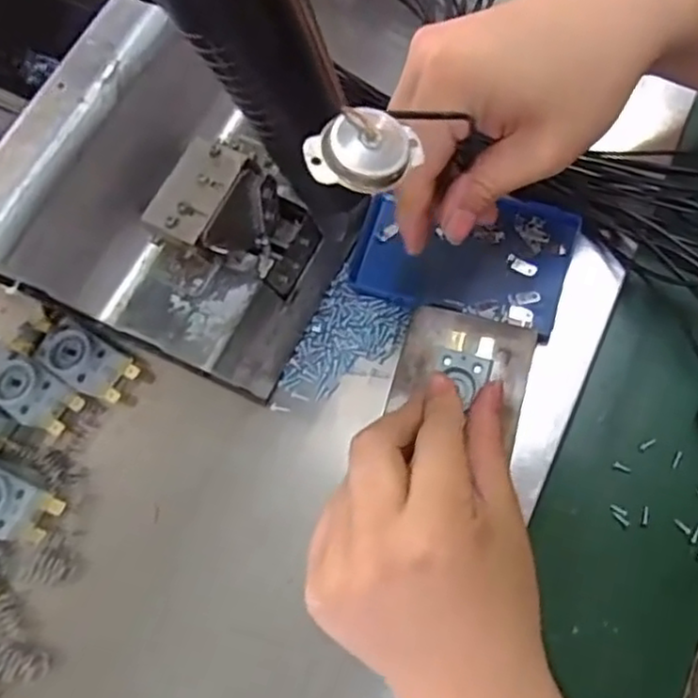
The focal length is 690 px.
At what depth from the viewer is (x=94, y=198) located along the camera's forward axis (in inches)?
11.62

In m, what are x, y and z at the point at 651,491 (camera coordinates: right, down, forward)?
(0.162, 0.076, 0.346)

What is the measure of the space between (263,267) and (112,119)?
0.262 feet

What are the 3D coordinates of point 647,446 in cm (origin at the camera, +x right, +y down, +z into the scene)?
(16.2, 5.3, 35.0)

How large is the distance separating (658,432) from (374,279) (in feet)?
0.567

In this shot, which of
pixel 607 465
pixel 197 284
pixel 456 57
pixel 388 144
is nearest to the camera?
pixel 388 144

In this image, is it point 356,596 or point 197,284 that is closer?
point 356,596

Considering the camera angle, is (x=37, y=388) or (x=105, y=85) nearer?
(x=105, y=85)

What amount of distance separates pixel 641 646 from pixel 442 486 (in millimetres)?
157

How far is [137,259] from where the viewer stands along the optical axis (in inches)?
12.94

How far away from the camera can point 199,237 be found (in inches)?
11.69

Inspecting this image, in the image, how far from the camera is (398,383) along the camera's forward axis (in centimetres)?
34.2

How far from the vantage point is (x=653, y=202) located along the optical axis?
0.342 m

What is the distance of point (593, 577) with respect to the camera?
34.4 centimetres

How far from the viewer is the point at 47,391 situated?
392mm

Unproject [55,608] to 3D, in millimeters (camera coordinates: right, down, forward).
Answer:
(-134, 124, 389)

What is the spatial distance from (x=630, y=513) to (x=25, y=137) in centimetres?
31.5

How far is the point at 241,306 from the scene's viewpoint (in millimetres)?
311

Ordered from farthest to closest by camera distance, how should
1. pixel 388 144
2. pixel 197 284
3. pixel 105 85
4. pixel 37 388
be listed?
pixel 37 388 > pixel 197 284 > pixel 105 85 > pixel 388 144

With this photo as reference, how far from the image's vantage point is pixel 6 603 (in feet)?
1.273

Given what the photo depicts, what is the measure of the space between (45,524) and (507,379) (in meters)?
0.239

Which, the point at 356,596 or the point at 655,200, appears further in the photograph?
the point at 655,200

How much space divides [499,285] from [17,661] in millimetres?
287
